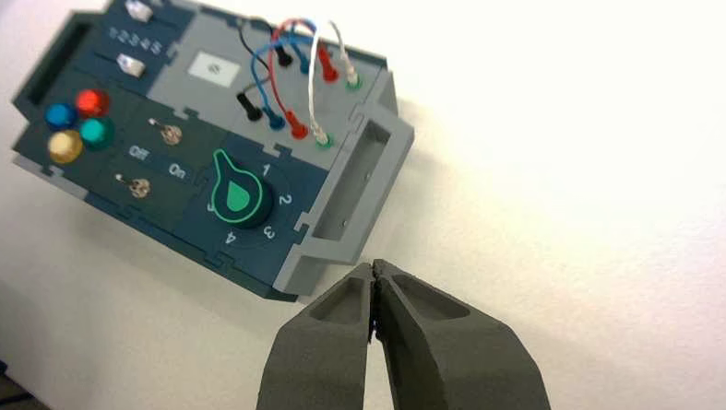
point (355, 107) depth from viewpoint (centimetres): 32
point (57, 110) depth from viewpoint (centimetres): 36
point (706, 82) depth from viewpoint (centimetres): 37
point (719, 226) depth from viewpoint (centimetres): 34
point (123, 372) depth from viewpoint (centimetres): 37
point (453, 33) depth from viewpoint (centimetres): 43
